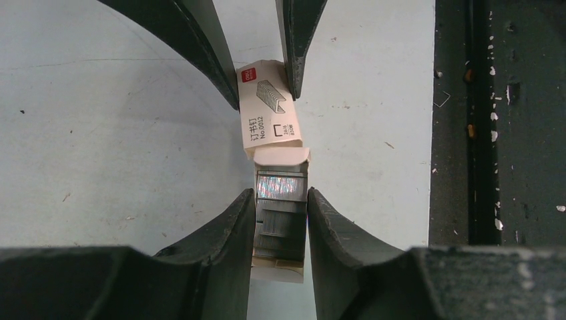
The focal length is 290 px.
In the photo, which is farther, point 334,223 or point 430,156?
point 430,156

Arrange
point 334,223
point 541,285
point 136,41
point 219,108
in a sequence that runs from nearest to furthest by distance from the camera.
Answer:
point 541,285 < point 334,223 < point 219,108 < point 136,41

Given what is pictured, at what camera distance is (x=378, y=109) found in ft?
0.631

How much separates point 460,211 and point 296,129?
0.121 metres

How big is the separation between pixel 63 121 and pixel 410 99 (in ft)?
0.869

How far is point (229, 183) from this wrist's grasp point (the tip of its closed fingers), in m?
0.054

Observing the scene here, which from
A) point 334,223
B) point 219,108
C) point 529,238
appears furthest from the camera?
point 219,108

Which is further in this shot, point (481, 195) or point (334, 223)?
point (481, 195)

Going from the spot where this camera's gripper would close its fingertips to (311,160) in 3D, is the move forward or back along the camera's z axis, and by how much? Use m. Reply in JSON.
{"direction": "forward", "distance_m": 0.038}

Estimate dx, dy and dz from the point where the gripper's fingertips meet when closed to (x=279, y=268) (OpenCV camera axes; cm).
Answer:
(-0.1, 3.4, -1.1)

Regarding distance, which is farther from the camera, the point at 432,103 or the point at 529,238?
the point at 432,103

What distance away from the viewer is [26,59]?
0.848 feet

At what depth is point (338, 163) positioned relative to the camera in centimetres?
18.4

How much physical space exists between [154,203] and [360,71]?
17.0 centimetres

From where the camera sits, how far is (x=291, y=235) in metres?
0.141

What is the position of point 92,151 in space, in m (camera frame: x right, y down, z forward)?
(-0.145, -0.008, 0.215)

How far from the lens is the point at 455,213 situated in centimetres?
18.0

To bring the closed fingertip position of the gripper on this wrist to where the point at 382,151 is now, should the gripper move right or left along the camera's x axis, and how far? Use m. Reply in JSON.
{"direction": "right", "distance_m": 0.064}

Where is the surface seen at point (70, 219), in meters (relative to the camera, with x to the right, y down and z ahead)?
(-0.150, 0.041, 0.198)

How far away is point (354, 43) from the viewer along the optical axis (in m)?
0.213

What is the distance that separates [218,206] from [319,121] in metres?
0.088

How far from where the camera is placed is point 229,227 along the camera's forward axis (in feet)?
0.301

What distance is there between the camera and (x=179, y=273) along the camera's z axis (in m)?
0.044

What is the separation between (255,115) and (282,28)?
4.6 centimetres

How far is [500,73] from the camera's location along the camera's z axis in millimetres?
185

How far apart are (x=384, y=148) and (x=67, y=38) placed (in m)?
0.293

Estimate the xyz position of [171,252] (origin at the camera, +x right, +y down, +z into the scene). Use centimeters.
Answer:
(-2.8, 2.3, 7.2)
